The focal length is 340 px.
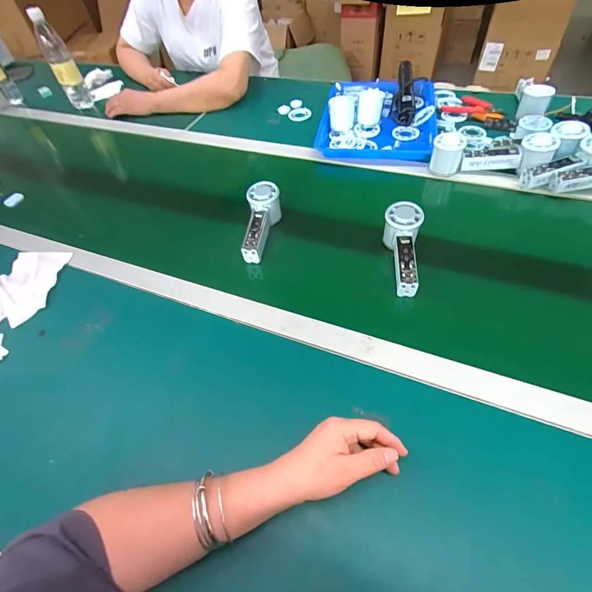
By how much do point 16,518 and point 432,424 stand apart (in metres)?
0.481

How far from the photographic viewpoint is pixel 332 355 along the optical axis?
0.454 metres

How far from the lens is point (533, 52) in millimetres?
2163

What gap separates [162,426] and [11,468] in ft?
0.577

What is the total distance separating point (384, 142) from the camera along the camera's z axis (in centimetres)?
78.1

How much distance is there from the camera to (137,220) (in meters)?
1.378

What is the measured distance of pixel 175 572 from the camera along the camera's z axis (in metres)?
0.300

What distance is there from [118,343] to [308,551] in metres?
0.376

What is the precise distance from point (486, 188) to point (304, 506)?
66.4cm

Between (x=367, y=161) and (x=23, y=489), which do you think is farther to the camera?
(x=367, y=161)

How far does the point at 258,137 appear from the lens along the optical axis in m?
0.895

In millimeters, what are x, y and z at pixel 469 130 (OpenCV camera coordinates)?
(376, -357, 767)

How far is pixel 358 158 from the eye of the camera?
74.9 centimetres

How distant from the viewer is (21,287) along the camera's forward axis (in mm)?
576

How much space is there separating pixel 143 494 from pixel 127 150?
1.264 m

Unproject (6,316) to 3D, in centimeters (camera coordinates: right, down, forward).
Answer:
(-46.5, 3.5, 54.0)

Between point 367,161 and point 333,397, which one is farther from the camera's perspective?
point 367,161

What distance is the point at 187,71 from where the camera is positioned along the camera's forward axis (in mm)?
1182

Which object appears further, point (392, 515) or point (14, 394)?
point (14, 394)

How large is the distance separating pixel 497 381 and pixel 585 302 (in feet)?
0.916

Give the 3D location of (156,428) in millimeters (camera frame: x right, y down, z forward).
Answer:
(-179, 172, 428)

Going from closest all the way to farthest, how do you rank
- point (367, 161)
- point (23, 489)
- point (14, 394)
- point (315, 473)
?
1. point (315, 473)
2. point (23, 489)
3. point (14, 394)
4. point (367, 161)

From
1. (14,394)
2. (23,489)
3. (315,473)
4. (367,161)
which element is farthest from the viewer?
(367,161)
